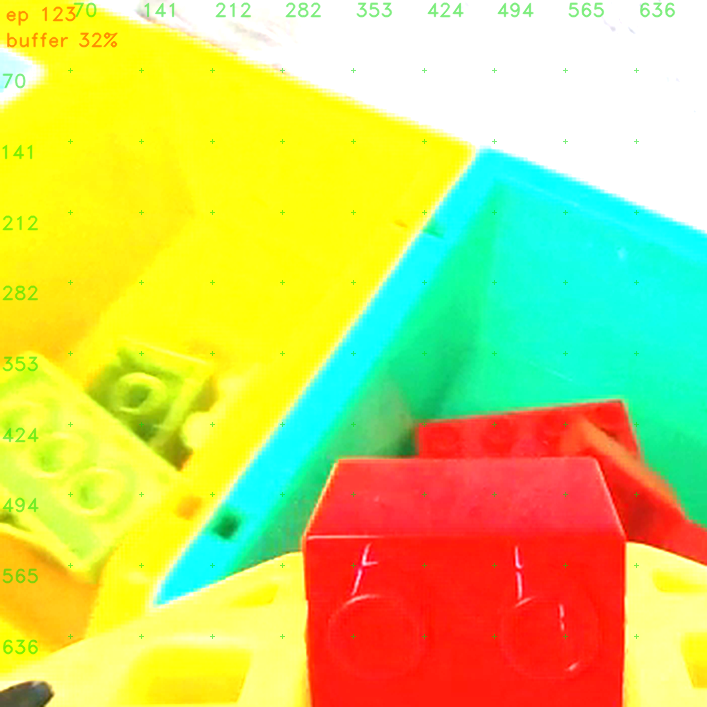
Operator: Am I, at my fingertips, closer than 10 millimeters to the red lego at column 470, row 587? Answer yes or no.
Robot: No.
